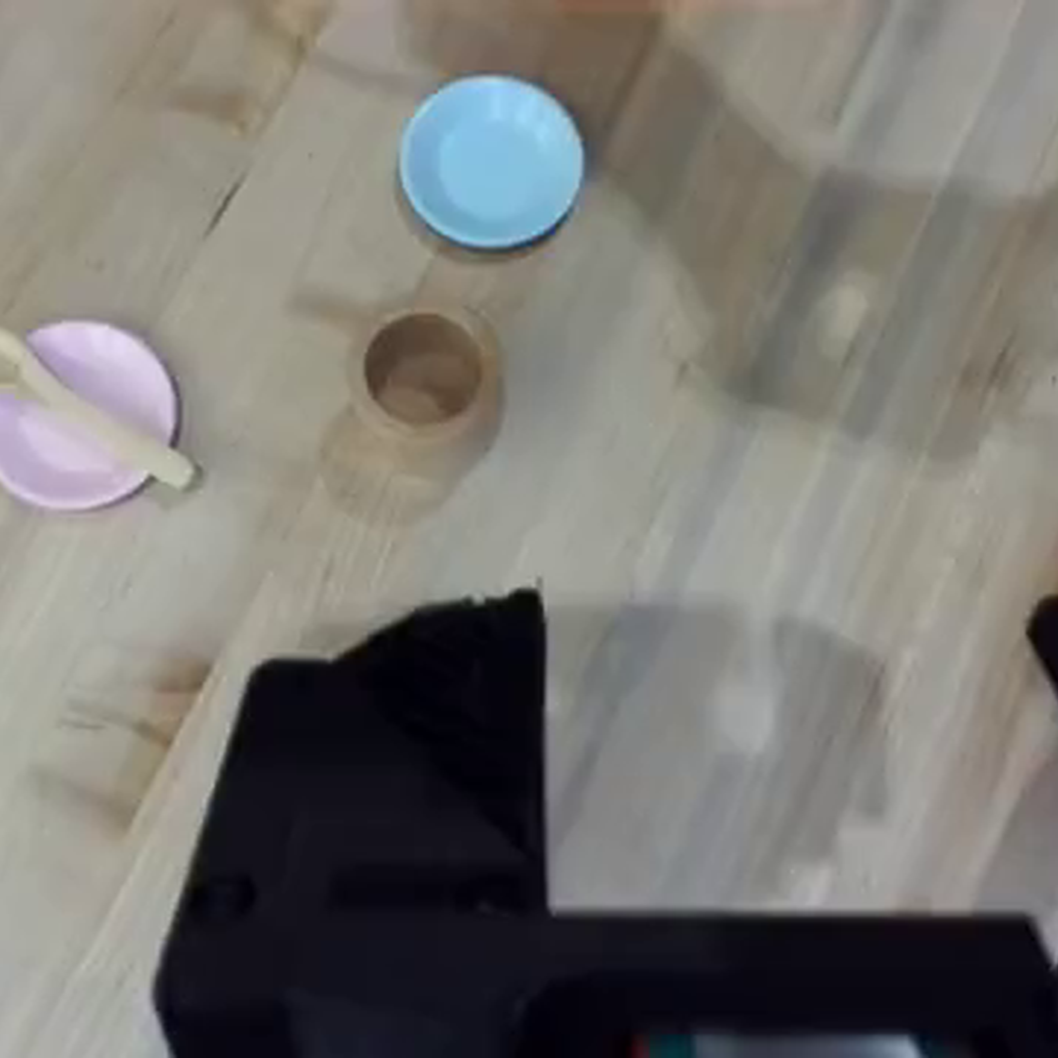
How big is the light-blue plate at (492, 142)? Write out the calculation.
Real span ≈ 7.8 cm
Opposite edges: (401, 163), (583, 163)
Apparent span = 583 − 401 = 182 px
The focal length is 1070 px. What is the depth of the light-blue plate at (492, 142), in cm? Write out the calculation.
Distance from the camera = focal length × real span / apparent span = 1070 × 7.8 / 182 = 45.9 cm
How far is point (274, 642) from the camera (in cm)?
43.3
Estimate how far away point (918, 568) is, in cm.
45.3
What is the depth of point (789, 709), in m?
0.440
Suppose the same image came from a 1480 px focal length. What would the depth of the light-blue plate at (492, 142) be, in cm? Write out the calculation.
Distance from the camera = focal length × real span / apparent span = 1480 × 7.8 / 182 = 63.4 cm
